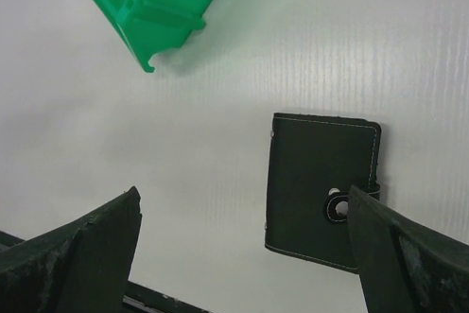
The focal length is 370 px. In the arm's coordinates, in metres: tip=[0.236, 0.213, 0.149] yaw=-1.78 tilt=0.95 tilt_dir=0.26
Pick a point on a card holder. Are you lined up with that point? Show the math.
Card holder: at (323, 155)
Going straight down, the gripper lands at: (344, 171)
Offset right in the picture ≈ -0.015 m
Offset up in the picture ≈ 0.010 m
Picture right, in the arm's axes = (cos(yaw), sin(yaw)) = (cos(-1.78), sin(-1.78)) = (-0.208, -0.978)
Picture up, in the arm's axes = (-sin(yaw), cos(yaw)) = (0.978, -0.208)
Move = offset right × picture right + offset up × picture up = -0.015 × (-0.208, -0.978) + 0.010 × (0.978, -0.208) = (0.013, 0.013) m
New position = tip + move = (0.236, 0.213) + (0.013, 0.013) = (0.249, 0.226) m
Length of the move = √(0.013² + 0.013²) = 0.018 m
Lined up (within 0.02 m)? 0.018 < 0.02, so yes
